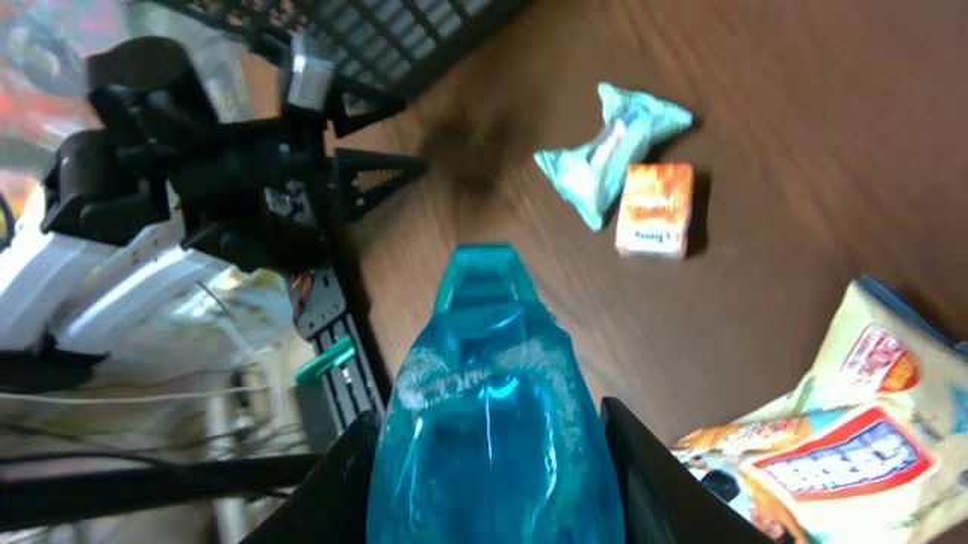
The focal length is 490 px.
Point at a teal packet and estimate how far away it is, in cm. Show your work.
Position in the image: (586, 171)
Opposite edges: (563, 196), (650, 95)
Size in the image = √((650 − 563)² + (196 − 95)²) = 133 px
True size ≈ 11.3 cm
Distance = focal length × true size ÷ size in the image = 490 × 11.3 ÷ 133 = 41.6 cm
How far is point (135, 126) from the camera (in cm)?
34.2
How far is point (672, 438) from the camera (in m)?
0.37
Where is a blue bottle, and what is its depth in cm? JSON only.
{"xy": [469, 443], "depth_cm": 7.3}
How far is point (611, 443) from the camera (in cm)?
8.0
